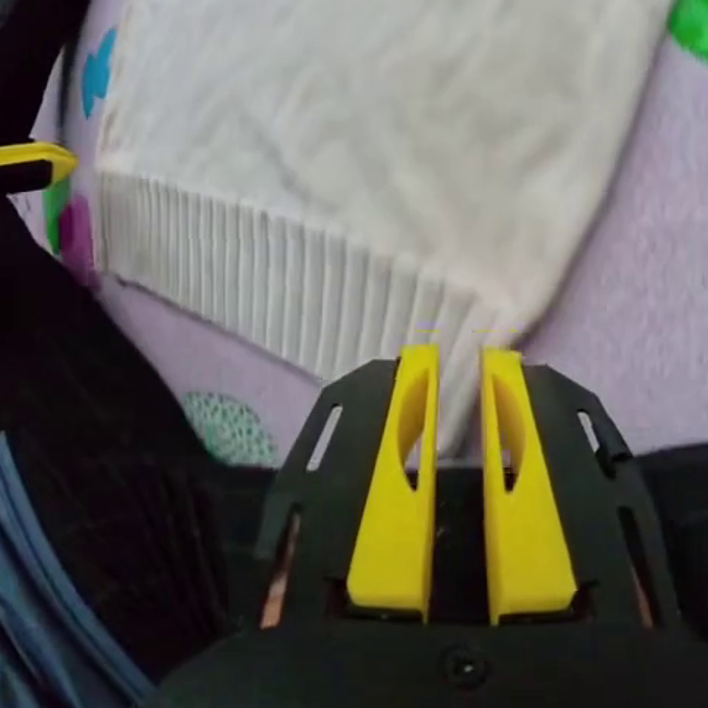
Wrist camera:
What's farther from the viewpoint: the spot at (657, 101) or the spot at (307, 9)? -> the spot at (307, 9)
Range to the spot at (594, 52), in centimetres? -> 11.2 cm
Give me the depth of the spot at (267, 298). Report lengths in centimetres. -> 24.9 cm
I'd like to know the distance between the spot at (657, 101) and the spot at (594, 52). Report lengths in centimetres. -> 3.2 cm
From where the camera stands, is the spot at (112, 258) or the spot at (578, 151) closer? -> the spot at (578, 151)
